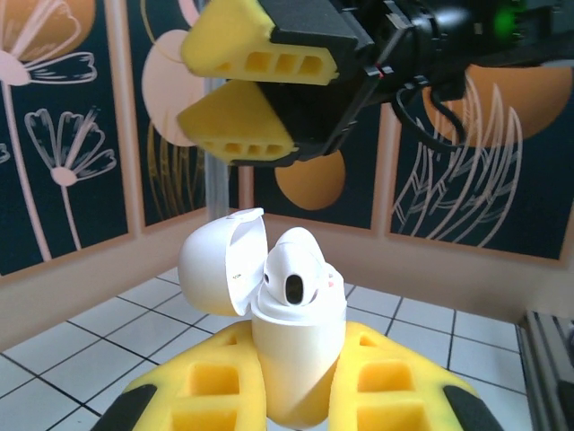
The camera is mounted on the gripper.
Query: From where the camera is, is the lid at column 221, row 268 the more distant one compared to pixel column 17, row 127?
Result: no
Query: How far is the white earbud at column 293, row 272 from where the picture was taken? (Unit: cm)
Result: That's 7.0 centimeters.
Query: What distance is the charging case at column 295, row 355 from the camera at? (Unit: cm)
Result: 7.0 centimeters, roughly.
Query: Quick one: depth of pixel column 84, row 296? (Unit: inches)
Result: Maybe 25.7 inches.
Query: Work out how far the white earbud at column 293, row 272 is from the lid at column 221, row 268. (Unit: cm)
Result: roughly 1.5 centimeters
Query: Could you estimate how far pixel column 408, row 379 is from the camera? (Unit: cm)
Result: Somewhere near 6.7 centimeters.
